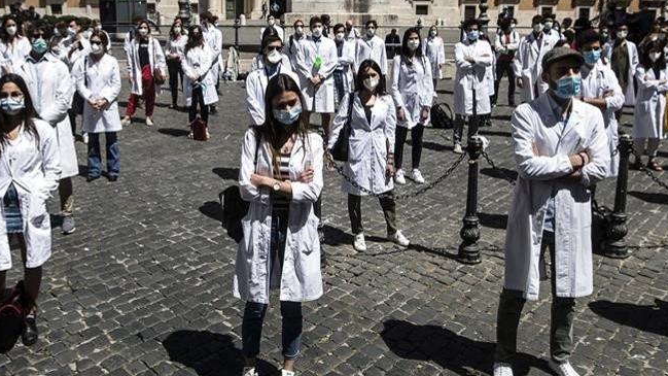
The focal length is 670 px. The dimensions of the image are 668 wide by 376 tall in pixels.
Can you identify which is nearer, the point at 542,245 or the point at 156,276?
the point at 542,245

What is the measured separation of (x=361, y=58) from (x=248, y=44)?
1118 cm

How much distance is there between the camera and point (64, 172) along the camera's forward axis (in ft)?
22.4

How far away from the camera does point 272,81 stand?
12.4ft

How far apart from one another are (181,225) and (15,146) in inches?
114

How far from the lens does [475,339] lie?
16.1 feet

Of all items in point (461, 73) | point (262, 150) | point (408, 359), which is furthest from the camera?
point (461, 73)

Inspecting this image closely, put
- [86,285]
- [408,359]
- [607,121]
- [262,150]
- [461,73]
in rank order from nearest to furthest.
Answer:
[262,150] < [408,359] < [86,285] < [607,121] < [461,73]

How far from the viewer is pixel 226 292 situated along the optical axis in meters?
5.53

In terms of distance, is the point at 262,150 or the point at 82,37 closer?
the point at 262,150

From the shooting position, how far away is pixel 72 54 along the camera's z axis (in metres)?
11.0

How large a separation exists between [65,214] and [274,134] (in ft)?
12.9

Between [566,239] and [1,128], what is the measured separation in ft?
12.1

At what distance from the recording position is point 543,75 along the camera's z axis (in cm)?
411

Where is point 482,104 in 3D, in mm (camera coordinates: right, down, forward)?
(2419, -1377, 11001)

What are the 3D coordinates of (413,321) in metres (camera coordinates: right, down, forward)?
(0.59, 1.00, 5.14)

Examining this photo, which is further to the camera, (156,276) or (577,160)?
(156,276)

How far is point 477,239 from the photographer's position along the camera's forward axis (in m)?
6.33

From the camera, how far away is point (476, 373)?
14.6 feet

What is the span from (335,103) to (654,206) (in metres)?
5.09

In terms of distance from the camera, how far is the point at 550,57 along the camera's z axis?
415 centimetres

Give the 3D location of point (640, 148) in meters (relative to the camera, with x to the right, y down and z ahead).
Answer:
(4.71, -0.62, 10.47)

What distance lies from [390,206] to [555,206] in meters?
2.74
